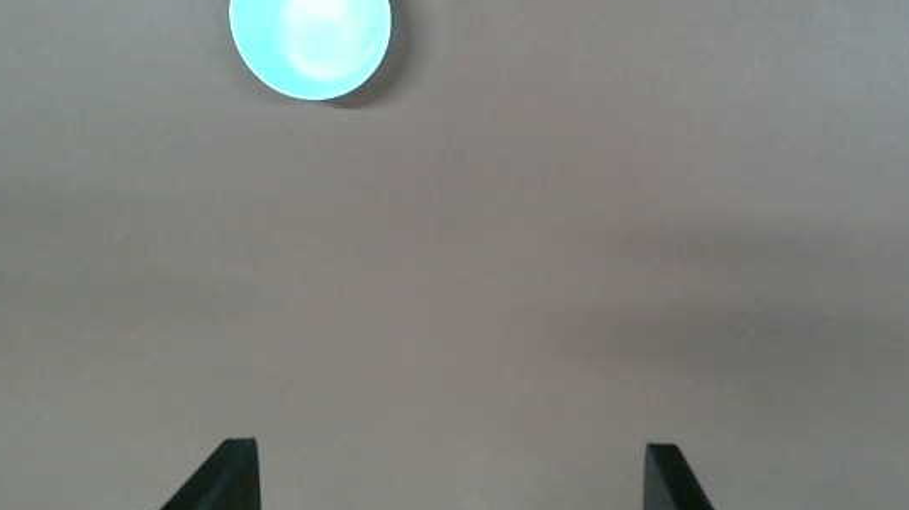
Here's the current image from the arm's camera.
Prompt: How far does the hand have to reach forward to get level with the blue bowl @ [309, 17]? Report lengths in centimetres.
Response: About 38.3 cm, forward only.

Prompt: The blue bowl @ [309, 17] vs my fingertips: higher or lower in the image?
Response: The blue bowl @ [309, 17] is higher in the image.

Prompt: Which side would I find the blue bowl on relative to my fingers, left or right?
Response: Left.

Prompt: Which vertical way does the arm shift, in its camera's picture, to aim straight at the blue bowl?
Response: It has to go up to point at the blue bowl.

